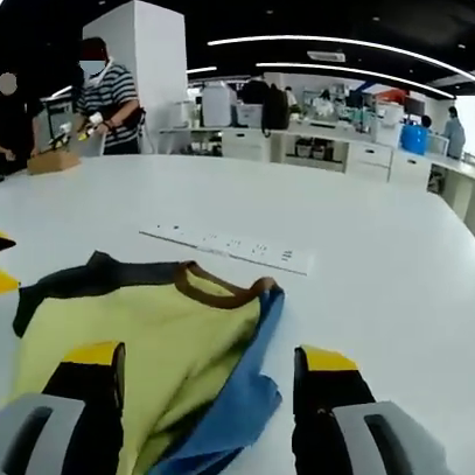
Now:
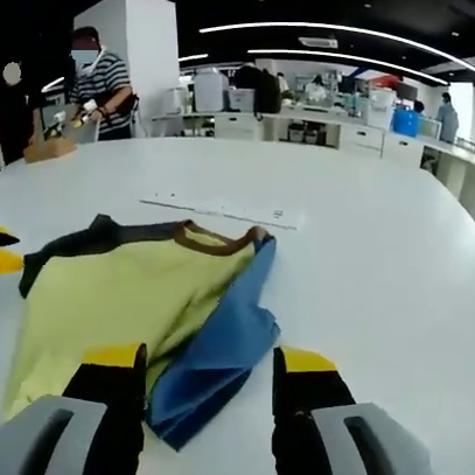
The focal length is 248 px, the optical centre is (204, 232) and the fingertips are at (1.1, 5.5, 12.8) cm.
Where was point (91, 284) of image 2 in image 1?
[86, 330]
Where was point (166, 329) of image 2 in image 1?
[165, 402]
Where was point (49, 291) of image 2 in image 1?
[43, 337]
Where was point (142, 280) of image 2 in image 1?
[141, 332]
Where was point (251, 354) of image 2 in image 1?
[250, 431]
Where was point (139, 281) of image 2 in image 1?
[137, 336]
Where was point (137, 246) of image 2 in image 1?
[135, 290]
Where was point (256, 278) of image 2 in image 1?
[260, 341]
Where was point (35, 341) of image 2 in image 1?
[30, 385]
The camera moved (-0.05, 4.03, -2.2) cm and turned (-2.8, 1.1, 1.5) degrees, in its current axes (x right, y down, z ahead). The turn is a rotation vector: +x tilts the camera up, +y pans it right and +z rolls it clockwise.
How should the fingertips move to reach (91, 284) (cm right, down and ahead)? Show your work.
In image 1: (86, 330)
Lens distortion: too large to triangulate
Depth by eye ~ 24.6 cm
Right of the camera ~ -12.3 cm
Down from the camera ~ 5.7 cm
Offset = (right, down, depth) - fingertips = (-12.3, 5.7, 24.6) - (1.1, 5.5, 12.8) = (-13.4, 0.2, 11.8) cm
Would closing now pinch that exact spot? no
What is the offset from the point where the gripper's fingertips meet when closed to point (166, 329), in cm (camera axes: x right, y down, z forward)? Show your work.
In image 1: (165, 402)
Lens distortion: too large to triangulate
Depth by eye ~ 17.8 cm
Right of the camera ~ -2.9 cm
Down from the camera ~ 7.5 cm
Offset = (right, down, depth) - fingertips = (-2.9, 7.5, 17.8) - (1.1, 5.5, 12.8) = (-4.0, 2.0, 5.0) cm
Would closing now pinch that exact spot? no
